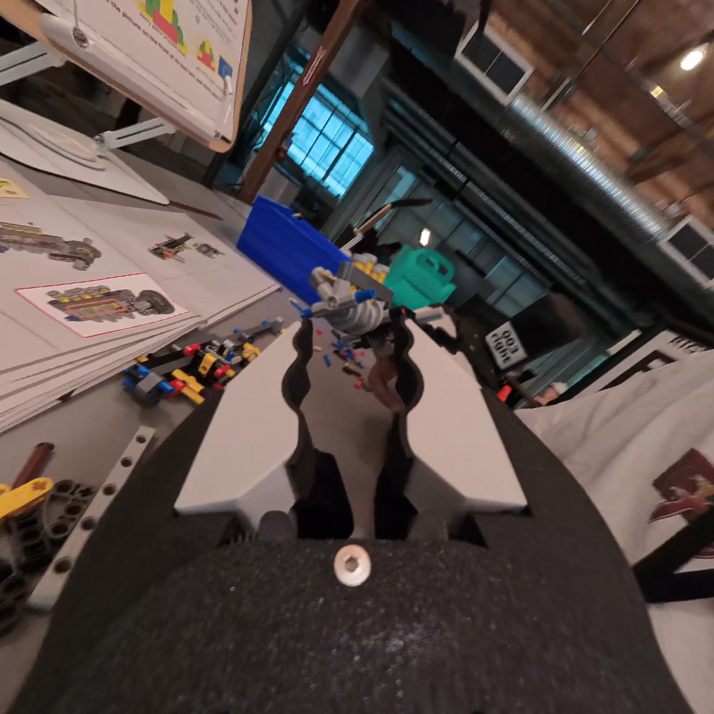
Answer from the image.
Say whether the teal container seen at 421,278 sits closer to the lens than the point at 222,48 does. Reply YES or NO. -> NO.
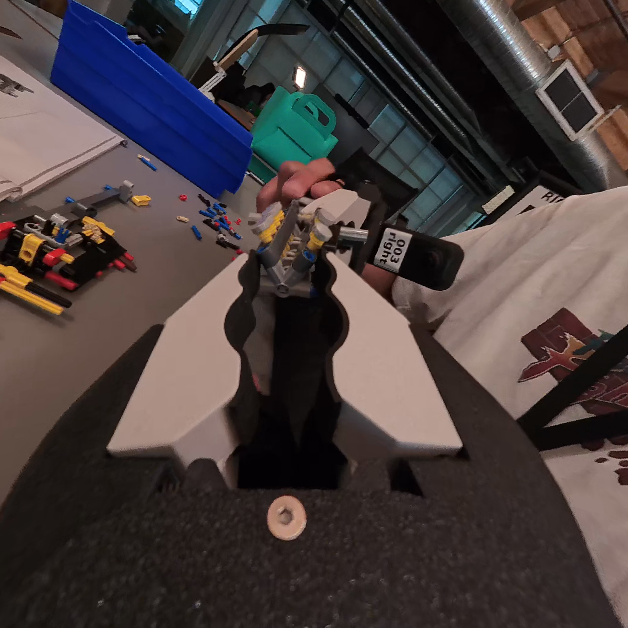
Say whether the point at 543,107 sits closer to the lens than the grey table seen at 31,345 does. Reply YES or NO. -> NO.
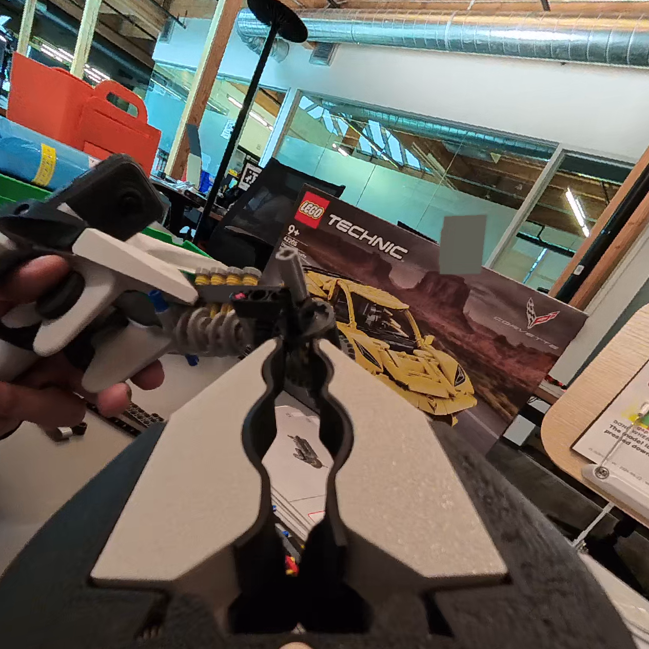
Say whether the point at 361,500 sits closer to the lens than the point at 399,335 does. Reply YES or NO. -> YES.
